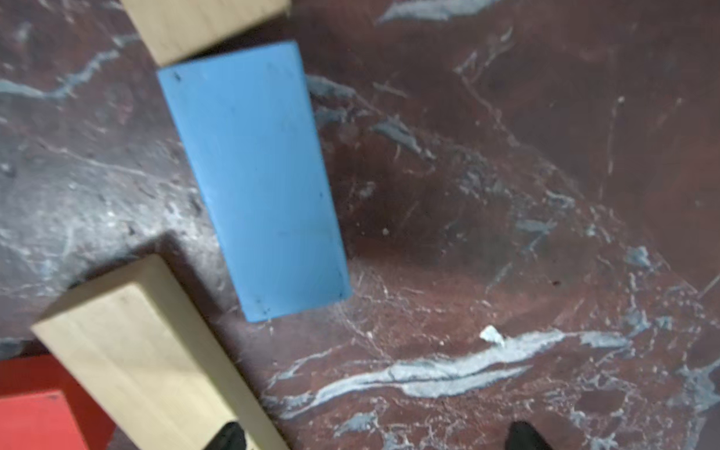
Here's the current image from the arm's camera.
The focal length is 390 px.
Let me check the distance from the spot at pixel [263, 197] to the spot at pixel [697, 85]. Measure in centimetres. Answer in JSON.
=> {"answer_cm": 12.4}
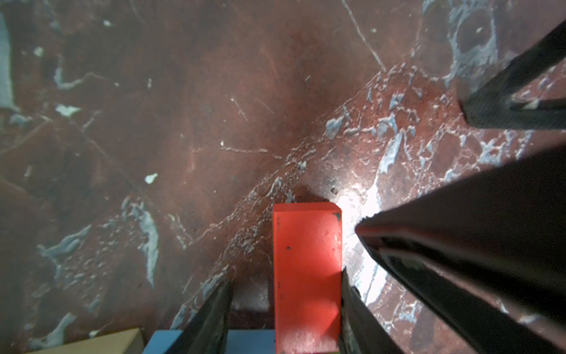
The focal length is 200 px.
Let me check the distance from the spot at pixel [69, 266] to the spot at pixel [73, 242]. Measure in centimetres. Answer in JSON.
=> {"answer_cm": 1.1}
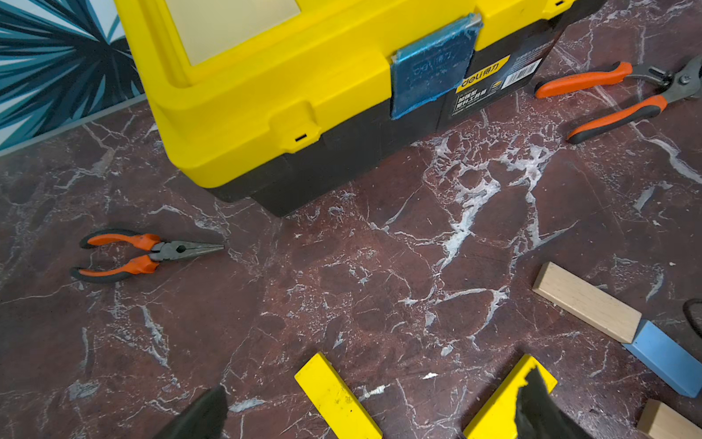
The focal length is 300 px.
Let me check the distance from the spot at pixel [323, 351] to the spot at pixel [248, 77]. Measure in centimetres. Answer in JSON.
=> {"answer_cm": 23.3}
